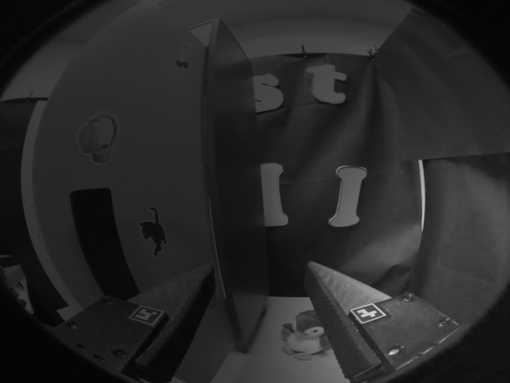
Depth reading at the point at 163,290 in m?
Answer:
approximately 0.10 m
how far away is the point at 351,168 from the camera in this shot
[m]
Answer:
approximately 0.69 m
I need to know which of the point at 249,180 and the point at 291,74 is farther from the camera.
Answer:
the point at 291,74
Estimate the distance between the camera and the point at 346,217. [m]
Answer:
approximately 0.71 m
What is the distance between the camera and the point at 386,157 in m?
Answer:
approximately 0.64 m
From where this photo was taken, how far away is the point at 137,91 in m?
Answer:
approximately 0.15 m
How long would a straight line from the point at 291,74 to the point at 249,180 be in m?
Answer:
approximately 0.69 m
